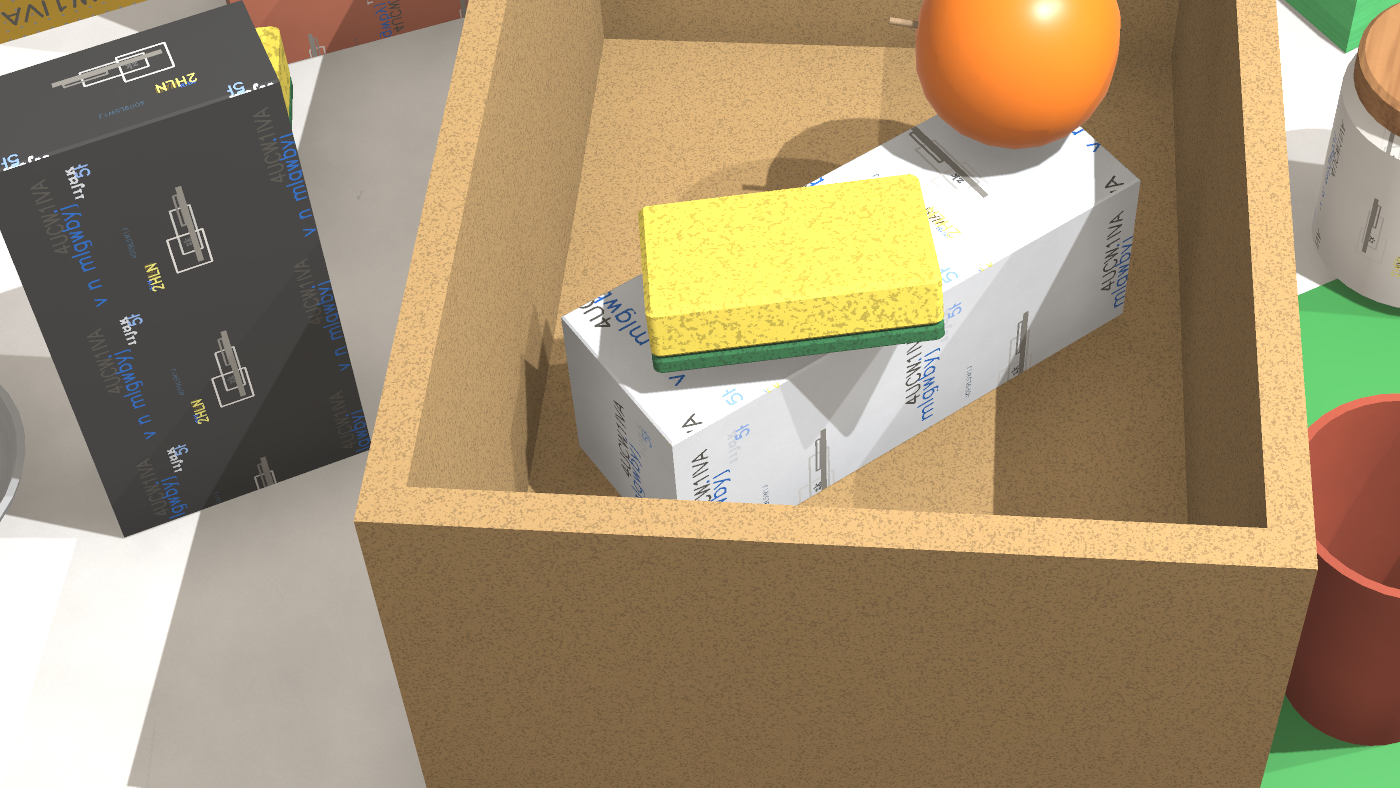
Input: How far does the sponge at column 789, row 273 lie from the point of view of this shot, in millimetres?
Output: 796
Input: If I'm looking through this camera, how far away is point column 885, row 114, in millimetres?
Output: 994
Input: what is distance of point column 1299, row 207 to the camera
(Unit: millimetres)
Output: 956
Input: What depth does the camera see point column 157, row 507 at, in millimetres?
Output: 879
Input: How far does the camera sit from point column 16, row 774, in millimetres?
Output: 826
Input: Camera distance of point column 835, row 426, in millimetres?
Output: 854
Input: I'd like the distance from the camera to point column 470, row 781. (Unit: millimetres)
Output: 784
